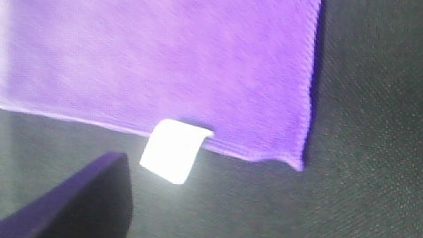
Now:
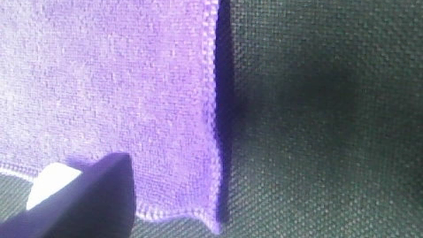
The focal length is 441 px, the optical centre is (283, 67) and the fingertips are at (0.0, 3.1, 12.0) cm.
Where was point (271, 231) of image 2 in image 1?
[341, 170]
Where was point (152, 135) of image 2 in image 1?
[256, 97]
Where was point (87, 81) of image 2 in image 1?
[208, 57]
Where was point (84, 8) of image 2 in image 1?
[215, 4]
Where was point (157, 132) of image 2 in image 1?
[261, 94]
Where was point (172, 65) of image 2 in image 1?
[279, 45]
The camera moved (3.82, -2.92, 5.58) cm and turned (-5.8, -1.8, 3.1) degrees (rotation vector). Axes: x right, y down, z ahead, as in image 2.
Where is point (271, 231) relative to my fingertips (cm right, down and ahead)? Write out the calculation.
Same point in image 1: (341, 170)
Lens distortion: small
Without the rotation = (341, 170) rotated by (5.8, 1.8, -3.1) degrees = (358, 121)
Shift in y = 121 - 231 = -110 px
Pixels from centre = 121 - 67 = 54 px
Depth = (focal length · move down - pixels from centre · move ahead) / shift = (441 · (-2.92) - 54 · 5.58) / (-110) = (-1287.72 - 301.32) / (-110) = -1589.04 / (-110) = 14.4 cm
Right of the camera = (x - centre x) · depth / focal length = (271 - 283) · 14.4 / 441 = -0.4 cm
Down from the camera = (y - centre y) · depth / focal length = (231 - 67) · 14.4 / 441 = 5.4 cm
From the fingertips = (right, down, depth) - fingertips = (-0.4, 5.4, 14.4) - (0.0, 3.1, 12.0) = (-0.4, 2.3, 2.4) cm
Between the fingers? no
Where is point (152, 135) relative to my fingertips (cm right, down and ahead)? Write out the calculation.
Same point in image 1: (256, 97)
Lens distortion: small
Without the rotation = (256, 97) rotated by (5.8, 1.8, -3.1) degrees = (270, 53)
Shift in x = 270 - 152 = 118 px
Pixels from centre = 270 - 283 = -13 px
Depth = (focal length · move right - pixels from centre · move ahead) / shift = (441 · 3.82 - (-13) · 5.58) / 118 = (1684.62 - (-72.54)) / 118 = 1757.16 / 118 = 14.9 cm
Right of the camera = (x - centre x) · depth / focal length = (152 - 283) · 14.9 / 441 = -4.4 cm
Down from the camera = (y - centre y) · depth / focal length = (135 - 67) · 14.9 / 441 = 2.3 cm
From the fingertips = (right, down, depth) - fingertips = (-4.4, 2.3, 14.9) - (0.0, 3.1, 12.0) = (-4.4, -0.8, 2.9) cm
Between the fingers? no
